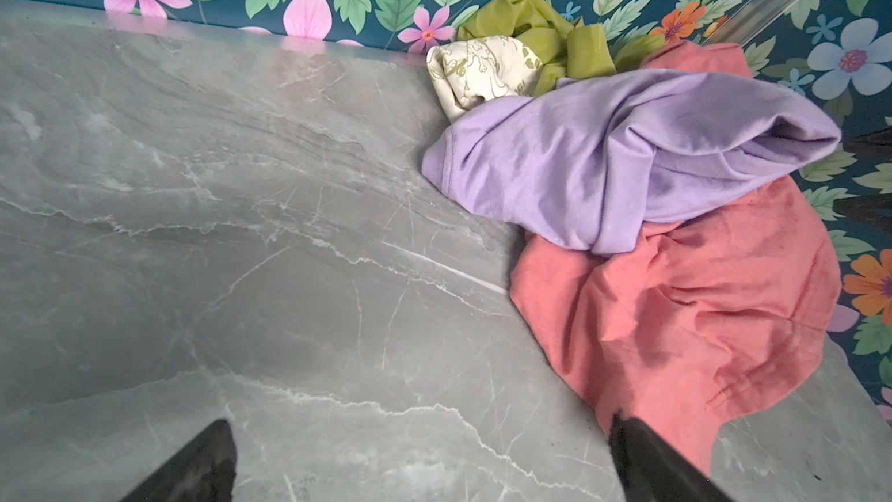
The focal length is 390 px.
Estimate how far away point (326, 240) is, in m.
0.258
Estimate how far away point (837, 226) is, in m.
0.502
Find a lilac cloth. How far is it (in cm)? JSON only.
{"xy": [607, 155], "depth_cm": 29.3}
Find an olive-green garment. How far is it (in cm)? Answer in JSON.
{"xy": [569, 48], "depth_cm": 38.5}
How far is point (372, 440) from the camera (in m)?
0.215
